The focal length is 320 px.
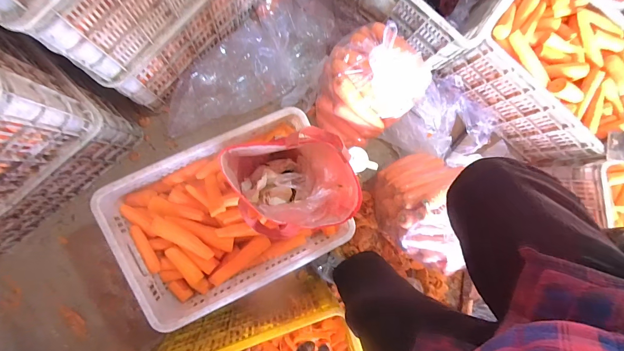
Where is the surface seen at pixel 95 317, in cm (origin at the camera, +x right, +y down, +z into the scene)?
(-63.1, 41.4, 93.5)

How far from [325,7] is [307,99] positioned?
278mm

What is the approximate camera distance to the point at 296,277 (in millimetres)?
1046

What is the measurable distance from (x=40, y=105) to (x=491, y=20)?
3.330 feet

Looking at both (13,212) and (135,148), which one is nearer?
(13,212)

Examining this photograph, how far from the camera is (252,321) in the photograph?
85.1 cm

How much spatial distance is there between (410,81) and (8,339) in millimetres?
1358

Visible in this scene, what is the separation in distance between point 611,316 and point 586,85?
88.4 centimetres

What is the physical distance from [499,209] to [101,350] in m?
1.118

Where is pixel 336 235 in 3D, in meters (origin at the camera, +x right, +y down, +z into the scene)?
(0.061, 0.152, 0.809)

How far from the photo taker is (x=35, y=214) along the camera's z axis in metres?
0.841

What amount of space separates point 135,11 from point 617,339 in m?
0.783

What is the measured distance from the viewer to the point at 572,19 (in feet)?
2.929

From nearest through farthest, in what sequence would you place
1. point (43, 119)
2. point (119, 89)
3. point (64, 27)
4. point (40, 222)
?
point (64, 27) → point (43, 119) → point (119, 89) → point (40, 222)

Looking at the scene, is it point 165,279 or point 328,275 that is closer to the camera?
point 165,279

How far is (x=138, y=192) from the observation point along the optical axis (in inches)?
32.30

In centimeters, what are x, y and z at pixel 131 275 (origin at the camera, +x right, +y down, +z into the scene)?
(-40.7, 22.4, 72.0)

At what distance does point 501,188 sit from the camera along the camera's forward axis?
0.391m

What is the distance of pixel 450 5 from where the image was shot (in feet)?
3.226

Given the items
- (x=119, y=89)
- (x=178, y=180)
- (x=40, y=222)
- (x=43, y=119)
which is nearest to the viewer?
(x=43, y=119)

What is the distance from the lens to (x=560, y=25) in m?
0.897

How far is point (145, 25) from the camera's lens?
0.654m

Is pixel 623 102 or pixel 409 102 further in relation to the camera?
pixel 623 102
